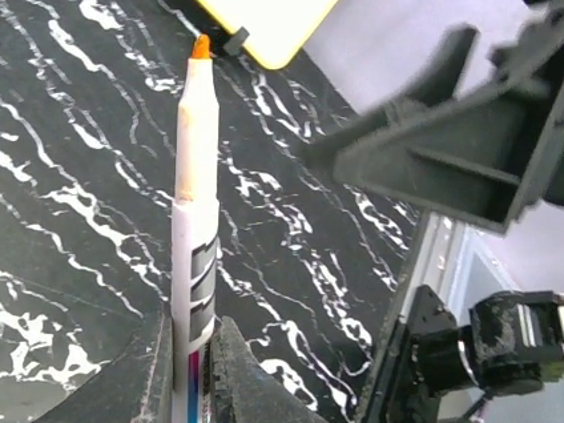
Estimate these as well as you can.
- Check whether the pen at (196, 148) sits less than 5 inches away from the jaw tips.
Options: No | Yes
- Yes
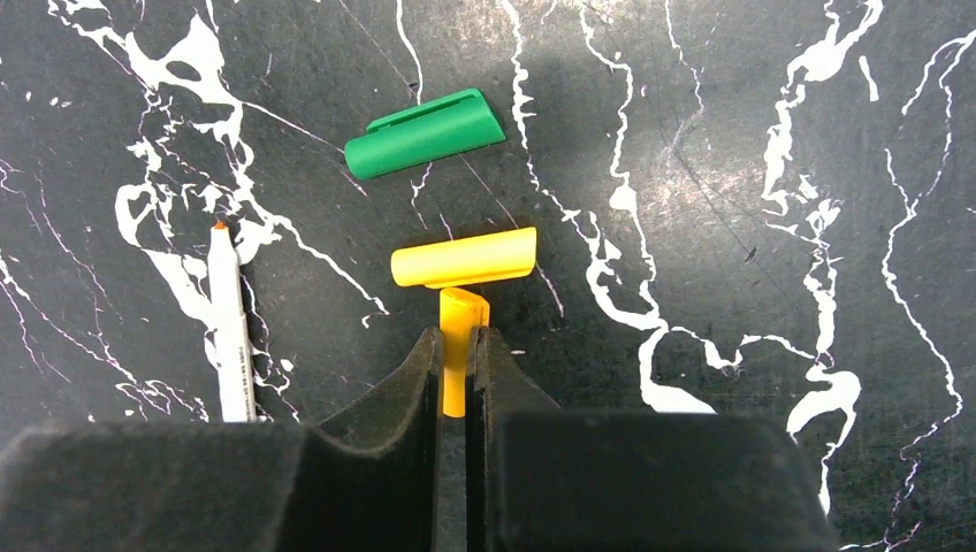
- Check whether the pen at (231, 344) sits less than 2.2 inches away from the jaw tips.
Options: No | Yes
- No
